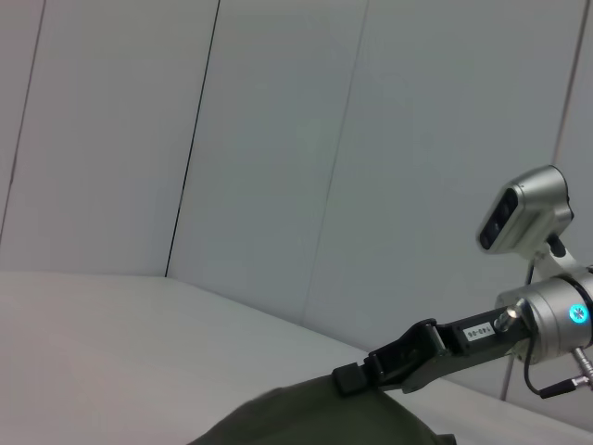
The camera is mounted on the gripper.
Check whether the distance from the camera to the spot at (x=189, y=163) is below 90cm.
Nope
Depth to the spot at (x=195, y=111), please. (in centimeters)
129cm
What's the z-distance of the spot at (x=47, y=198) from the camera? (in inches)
41in
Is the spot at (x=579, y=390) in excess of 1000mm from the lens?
Nope
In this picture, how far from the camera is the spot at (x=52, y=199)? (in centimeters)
106cm
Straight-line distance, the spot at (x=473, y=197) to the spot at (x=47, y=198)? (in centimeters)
76cm
